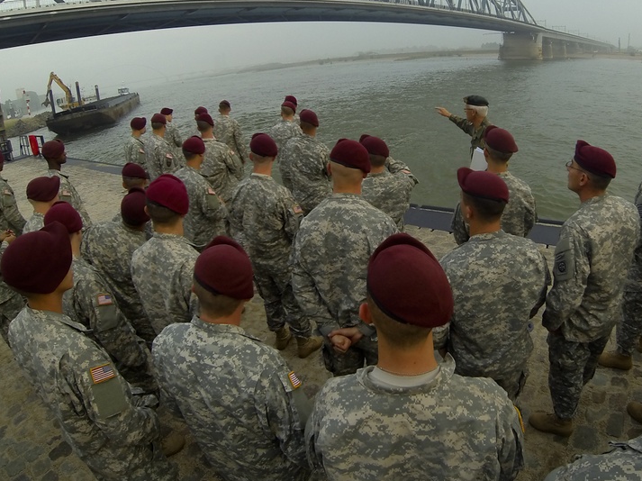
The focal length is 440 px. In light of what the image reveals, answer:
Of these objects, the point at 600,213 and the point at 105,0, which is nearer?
the point at 600,213

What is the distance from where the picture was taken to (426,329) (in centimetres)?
154

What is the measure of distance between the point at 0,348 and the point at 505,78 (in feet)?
169

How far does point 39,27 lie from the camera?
95.9ft

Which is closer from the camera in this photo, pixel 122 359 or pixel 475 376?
pixel 475 376

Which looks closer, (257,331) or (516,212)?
(516,212)

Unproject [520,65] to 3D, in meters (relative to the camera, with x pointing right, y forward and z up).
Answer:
(33.11, 67.96, 29.02)

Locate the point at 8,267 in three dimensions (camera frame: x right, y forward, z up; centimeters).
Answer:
(-155, 243, -12)

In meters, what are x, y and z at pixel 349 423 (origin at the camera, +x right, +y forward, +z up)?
(0.11, 1.65, -0.66)

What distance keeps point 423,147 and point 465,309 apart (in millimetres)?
15366

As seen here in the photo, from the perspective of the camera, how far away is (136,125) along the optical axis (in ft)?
29.7

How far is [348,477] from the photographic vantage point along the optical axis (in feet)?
5.81

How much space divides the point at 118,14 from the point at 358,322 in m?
32.9

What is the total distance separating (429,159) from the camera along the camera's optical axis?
49.1ft

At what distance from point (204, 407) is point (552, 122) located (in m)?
24.7

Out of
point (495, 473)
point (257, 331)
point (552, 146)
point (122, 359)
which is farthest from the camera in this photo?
point (552, 146)

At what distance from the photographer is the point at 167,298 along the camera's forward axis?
3375mm

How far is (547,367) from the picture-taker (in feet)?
13.4

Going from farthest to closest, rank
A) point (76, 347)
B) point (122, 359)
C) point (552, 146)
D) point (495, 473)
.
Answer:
1. point (552, 146)
2. point (122, 359)
3. point (76, 347)
4. point (495, 473)

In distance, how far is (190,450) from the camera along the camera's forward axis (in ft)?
12.6

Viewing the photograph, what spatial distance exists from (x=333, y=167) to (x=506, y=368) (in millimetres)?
1778

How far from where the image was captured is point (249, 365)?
217cm

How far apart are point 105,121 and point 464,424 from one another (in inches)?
1625
